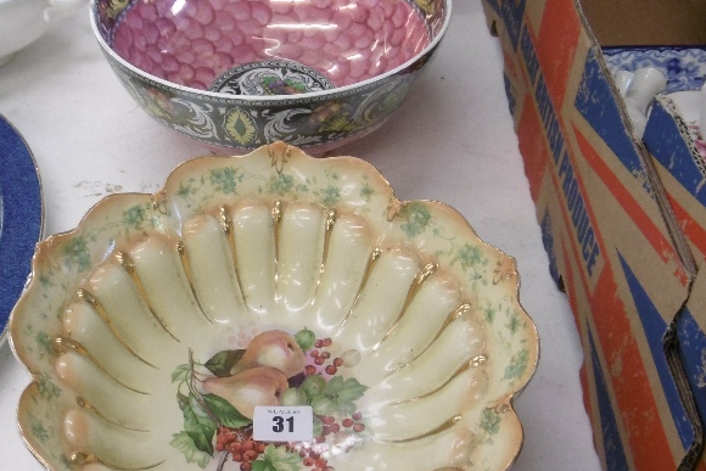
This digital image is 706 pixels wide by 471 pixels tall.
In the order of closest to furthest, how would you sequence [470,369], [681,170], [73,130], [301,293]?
[681,170], [470,369], [301,293], [73,130]

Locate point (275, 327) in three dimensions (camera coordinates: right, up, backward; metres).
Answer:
(-0.05, -0.06, -0.50)

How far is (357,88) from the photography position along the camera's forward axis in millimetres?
491

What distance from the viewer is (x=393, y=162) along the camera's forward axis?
0.61m

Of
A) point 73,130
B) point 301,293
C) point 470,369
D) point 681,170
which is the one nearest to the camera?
point 681,170

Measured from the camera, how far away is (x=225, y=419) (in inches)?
17.9

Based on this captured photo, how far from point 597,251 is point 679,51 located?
0.28 m

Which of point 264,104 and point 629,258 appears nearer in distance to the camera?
point 629,258

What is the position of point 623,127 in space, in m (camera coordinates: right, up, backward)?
(0.13, 0.05, -0.39)

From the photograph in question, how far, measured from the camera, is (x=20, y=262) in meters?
0.49

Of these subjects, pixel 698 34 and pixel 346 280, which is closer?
pixel 346 280

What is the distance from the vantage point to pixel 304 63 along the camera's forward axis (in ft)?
2.19

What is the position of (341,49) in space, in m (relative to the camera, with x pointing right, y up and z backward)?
(-0.01, 0.16, -0.67)

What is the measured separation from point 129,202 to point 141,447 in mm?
150

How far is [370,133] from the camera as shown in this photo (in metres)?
0.57

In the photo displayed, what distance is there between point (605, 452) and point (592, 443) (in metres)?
0.02

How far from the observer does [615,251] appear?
0.42m

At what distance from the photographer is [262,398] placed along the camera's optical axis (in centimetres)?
46

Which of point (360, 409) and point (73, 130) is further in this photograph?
point (73, 130)

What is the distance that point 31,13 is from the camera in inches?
24.1

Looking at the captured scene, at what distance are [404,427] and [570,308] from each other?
5.5 inches

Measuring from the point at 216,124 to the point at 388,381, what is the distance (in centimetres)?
19

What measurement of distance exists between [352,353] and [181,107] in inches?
7.3
